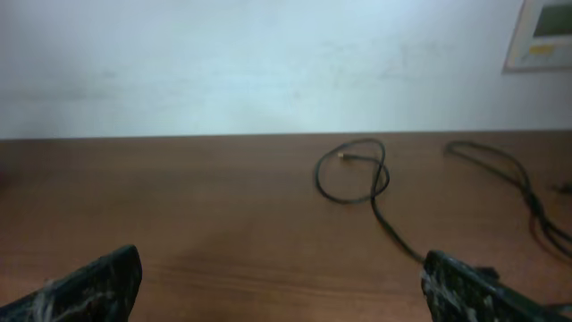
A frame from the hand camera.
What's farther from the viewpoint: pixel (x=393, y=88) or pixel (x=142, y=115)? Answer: Pixel (x=142, y=115).
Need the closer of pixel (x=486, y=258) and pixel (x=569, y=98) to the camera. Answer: Pixel (x=486, y=258).
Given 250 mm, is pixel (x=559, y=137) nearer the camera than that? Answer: Nope.
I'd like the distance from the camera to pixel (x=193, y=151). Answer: 687 mm.
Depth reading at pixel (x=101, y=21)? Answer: 631 mm.
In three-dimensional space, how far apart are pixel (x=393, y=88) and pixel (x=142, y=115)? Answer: 615 mm.
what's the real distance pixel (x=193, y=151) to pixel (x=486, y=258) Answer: 590 mm.
